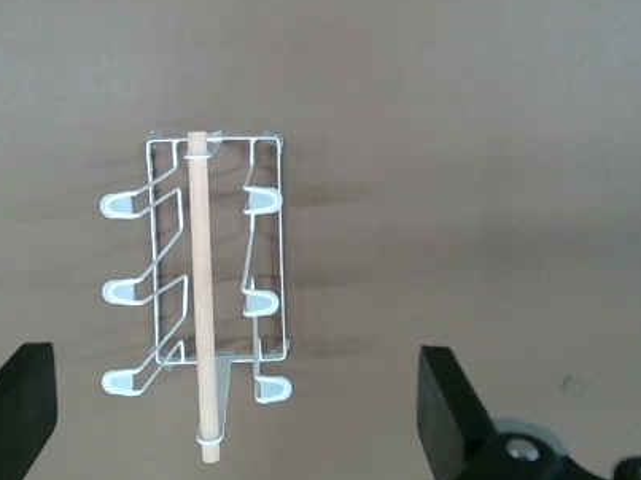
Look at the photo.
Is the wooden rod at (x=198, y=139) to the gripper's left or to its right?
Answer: left
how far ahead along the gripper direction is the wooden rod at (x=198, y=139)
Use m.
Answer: 0.286 m
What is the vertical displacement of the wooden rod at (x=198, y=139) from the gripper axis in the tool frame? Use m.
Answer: 0.045 m up
